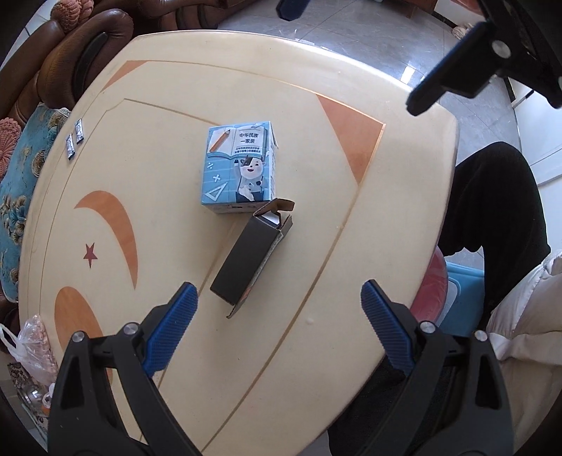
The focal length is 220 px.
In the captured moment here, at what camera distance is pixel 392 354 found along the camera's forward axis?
7.1 cm

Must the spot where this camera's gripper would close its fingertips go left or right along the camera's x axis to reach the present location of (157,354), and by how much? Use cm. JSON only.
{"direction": "left", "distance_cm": 4.8}

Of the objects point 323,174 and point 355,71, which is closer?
point 323,174

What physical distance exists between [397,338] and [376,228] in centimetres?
16.1

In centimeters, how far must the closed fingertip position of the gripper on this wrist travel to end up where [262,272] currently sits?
8.5

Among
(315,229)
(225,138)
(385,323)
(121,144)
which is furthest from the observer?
(121,144)

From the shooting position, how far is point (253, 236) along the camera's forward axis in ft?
0.543

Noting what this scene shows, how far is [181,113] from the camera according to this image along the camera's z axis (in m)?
0.249

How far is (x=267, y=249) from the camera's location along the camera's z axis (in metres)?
0.164

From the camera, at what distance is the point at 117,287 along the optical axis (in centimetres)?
21.6

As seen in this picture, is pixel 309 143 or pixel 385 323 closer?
pixel 385 323

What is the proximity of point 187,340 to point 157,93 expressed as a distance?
1.191ft

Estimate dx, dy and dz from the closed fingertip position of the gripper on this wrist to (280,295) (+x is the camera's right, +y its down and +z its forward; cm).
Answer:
(0.0, 3.6, 7.8)

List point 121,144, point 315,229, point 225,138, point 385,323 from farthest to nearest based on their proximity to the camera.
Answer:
1. point 121,144
2. point 315,229
3. point 225,138
4. point 385,323

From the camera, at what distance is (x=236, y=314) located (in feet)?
0.681

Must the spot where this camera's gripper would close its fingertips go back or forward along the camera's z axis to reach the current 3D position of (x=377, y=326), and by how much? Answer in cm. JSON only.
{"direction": "back", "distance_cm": 4.1}

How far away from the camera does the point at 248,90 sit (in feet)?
0.816

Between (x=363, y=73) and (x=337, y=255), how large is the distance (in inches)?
10.60

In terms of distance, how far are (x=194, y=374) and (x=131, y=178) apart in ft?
0.867

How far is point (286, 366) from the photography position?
0.645 feet

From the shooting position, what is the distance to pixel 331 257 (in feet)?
0.697

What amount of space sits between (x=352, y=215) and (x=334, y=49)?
3.609 ft

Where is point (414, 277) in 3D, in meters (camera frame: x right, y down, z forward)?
(0.150, 0.058, 0.205)

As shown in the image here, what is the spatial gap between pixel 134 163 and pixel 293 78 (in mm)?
252

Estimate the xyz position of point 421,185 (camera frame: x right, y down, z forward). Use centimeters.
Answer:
(17.1, -4.9, 22.0)

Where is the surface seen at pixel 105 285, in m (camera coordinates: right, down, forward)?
(-0.244, 0.082, 0.217)
